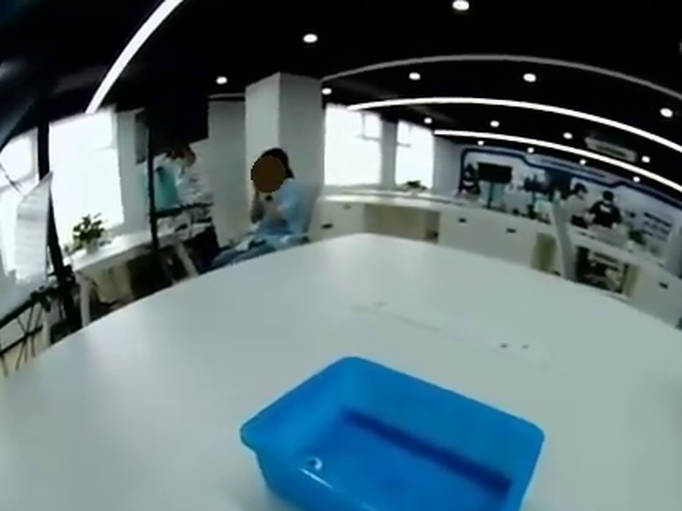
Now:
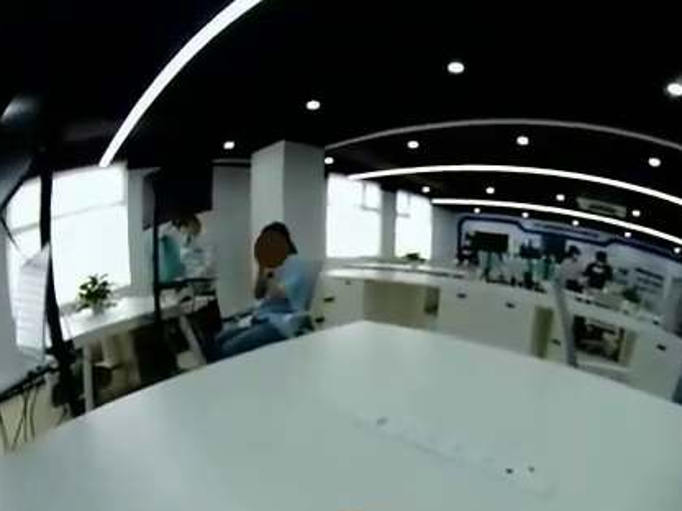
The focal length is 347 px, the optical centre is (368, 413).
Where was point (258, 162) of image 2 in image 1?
[252, 95]
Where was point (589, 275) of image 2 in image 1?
[595, 213]
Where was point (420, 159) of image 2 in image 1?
[422, 91]
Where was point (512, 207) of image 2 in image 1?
[517, 141]
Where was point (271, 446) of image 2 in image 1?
[271, 325]
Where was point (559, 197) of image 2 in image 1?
[567, 135]
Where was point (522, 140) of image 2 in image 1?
[529, 76]
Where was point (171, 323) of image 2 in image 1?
[168, 252]
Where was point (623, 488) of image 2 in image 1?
[619, 378]
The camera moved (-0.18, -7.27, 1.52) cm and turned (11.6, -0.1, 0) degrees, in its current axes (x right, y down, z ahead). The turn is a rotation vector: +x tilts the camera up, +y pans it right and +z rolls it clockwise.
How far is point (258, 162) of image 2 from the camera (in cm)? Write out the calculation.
Match in image 1: (252, 95)
Lens distortion: too large to triangulate
Depth by eye ~ 316.9 cm
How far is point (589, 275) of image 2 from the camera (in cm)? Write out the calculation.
Match in image 1: (595, 213)
Lens distortion: too large to triangulate
Depth by eye ~ 402.4 cm
